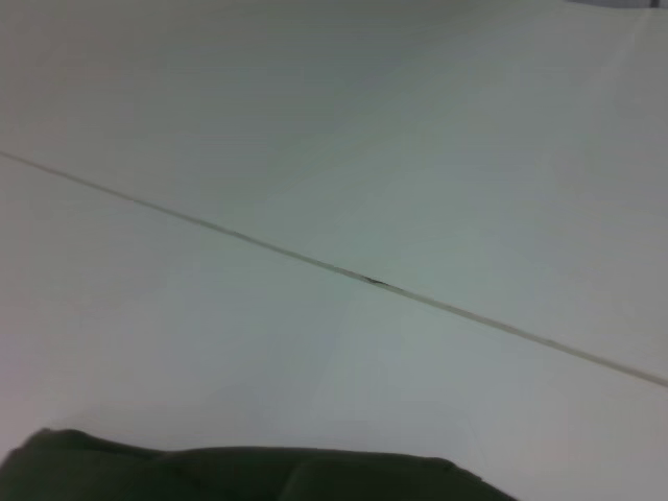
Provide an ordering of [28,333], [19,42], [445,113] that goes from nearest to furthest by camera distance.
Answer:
[28,333], [445,113], [19,42]

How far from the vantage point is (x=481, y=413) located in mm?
327

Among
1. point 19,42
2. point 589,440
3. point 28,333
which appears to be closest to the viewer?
point 589,440

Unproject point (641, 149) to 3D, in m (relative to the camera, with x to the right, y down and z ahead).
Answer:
(0.235, -0.081, 0.499)

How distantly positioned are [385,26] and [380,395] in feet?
1.599

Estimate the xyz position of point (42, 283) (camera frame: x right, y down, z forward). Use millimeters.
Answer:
(-197, 20, 422)

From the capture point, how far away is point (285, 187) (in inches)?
19.28

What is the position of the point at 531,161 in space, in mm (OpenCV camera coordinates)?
(150, -72, 496)

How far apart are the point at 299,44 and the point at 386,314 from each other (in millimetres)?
400

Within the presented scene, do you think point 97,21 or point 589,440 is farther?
point 97,21

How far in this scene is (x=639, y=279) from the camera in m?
0.394

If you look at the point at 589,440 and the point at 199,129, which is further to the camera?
the point at 199,129

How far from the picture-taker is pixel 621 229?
0.431 meters

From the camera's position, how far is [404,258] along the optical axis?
16.56 inches

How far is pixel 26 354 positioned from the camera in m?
0.375

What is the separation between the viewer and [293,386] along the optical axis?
0.346 meters

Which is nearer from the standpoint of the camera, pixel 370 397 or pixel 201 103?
pixel 370 397

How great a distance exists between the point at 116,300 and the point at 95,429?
0.098 metres

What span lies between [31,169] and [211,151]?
15.0 centimetres

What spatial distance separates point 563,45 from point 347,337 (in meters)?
0.435

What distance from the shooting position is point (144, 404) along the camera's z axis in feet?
1.124

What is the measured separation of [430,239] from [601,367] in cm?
13.8

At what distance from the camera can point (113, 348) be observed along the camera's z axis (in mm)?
375
